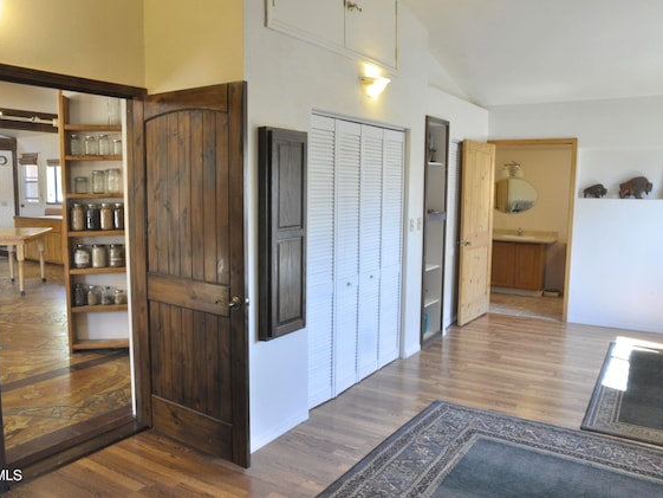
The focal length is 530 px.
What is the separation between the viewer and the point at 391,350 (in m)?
4.76

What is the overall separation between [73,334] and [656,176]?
6227 mm

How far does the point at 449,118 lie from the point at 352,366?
286 cm

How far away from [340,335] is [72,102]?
3.21 m

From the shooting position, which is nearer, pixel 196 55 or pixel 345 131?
pixel 196 55

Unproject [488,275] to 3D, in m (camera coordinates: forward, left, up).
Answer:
(6.63, -1.95, -0.32)

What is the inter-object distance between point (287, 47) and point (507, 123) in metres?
4.13

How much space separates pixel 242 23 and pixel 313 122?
2.87ft

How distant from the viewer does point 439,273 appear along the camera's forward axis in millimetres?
5663

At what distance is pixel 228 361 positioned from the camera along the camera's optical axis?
294 cm

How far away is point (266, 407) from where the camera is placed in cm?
316

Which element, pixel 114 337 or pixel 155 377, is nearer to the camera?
pixel 155 377

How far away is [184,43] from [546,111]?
4.68 metres

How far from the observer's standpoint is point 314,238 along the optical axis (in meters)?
3.58

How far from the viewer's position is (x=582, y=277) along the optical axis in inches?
246

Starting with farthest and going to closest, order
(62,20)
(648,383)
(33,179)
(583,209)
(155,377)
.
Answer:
1. (33,179)
2. (583,209)
3. (648,383)
4. (155,377)
5. (62,20)

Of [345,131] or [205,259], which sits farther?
[345,131]

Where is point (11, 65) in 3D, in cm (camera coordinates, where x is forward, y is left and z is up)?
(255, 156, 90)

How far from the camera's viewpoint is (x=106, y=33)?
3.00 meters

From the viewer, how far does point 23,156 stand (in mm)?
10524

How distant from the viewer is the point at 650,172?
19.4ft

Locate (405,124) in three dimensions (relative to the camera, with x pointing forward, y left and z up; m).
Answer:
(4.58, -0.64, 1.07)

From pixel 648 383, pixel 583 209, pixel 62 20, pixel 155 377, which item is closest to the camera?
pixel 62 20
